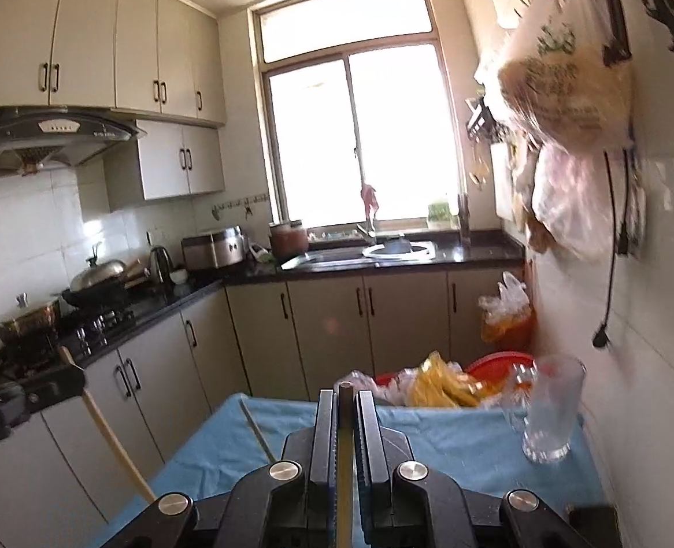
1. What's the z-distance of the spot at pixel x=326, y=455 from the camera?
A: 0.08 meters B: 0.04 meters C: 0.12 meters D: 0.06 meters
A: 0.08 meters
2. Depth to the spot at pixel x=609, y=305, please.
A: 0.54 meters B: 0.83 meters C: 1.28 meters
A: 0.54 meters
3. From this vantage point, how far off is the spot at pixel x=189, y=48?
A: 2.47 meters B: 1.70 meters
B: 1.70 meters
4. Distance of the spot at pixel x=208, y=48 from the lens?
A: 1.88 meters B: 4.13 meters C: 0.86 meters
A: 1.88 meters
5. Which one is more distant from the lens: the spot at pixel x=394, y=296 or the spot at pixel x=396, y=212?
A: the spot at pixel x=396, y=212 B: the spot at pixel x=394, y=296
A: the spot at pixel x=396, y=212
